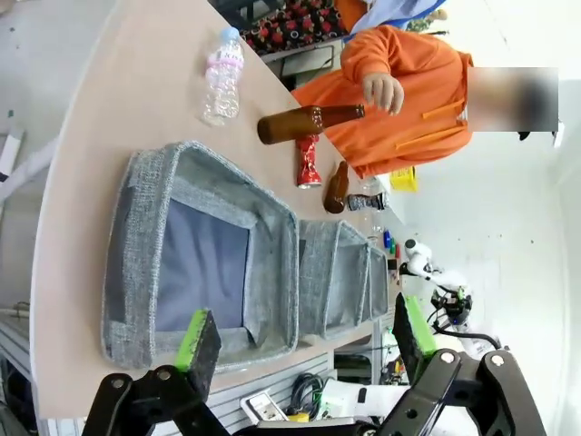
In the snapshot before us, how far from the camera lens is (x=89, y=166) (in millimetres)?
280

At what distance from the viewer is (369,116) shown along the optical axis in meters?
0.943

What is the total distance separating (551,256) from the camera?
2840 millimetres

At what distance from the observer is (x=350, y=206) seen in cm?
104.2

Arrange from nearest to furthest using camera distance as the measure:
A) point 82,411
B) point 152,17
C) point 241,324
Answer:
point 82,411 → point 152,17 → point 241,324

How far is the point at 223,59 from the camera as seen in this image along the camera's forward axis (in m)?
0.432

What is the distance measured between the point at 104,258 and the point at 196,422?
0.268 metres

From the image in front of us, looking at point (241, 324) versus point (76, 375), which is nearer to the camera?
point (76, 375)

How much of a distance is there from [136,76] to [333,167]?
69.3cm

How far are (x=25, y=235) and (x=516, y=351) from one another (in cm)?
414.2

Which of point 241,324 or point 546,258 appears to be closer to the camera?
point 241,324

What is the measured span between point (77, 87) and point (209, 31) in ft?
0.905

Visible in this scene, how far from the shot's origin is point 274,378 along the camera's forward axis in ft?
2.655

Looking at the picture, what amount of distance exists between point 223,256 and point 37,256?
0.266m

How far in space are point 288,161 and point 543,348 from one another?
3754 millimetres

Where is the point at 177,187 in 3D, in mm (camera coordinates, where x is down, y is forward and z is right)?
(-43, 379, -137)

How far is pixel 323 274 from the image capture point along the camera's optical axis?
0.553 meters

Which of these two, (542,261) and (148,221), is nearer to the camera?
(148,221)

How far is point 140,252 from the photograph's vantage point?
26.7 centimetres

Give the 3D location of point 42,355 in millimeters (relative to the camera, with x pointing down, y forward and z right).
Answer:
(115, 211, -217)

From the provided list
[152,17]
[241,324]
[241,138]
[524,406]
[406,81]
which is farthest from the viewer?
[406,81]

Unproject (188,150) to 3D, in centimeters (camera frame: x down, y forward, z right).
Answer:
(-7.1, 30.7, -10.1)

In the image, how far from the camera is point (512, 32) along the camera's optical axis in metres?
2.938
